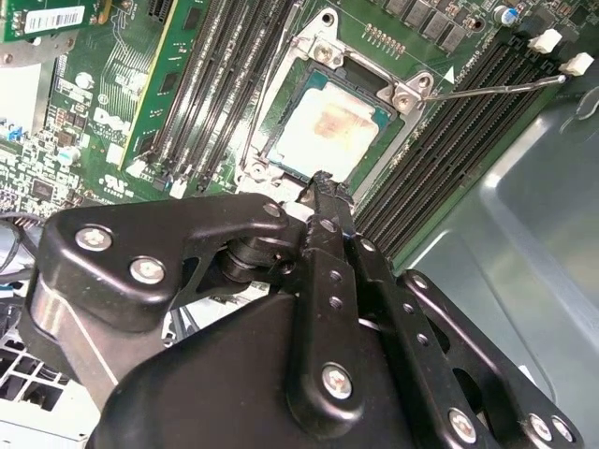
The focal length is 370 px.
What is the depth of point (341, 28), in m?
0.17
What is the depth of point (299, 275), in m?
0.09
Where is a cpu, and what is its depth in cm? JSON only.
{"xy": [328, 136], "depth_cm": 19.1}
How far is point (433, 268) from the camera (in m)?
0.22
